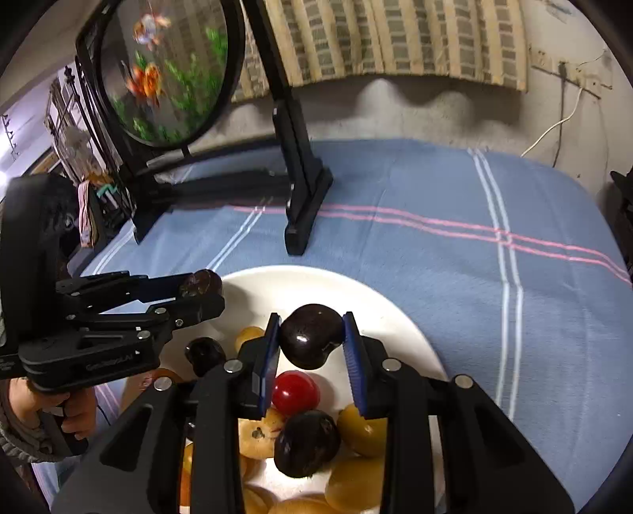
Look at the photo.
Prompt: Quick one: depth of the point at (467, 318)?
A. 15.4 cm B. 2.7 cm C. 4.8 cm D. 8.6 cm
Response: A

Prompt: What is the distance between the camera and the round panel at pixel (170, 75)?
A. 19.8 cm B. 43.5 cm
Response: A

Prompt: Could you tell me how far apart the round panel at pixel (170, 75) and the shiny dark purple fruit at pixel (311, 334) really are?
A. 33.0 cm B. 57.9 cm
Response: A

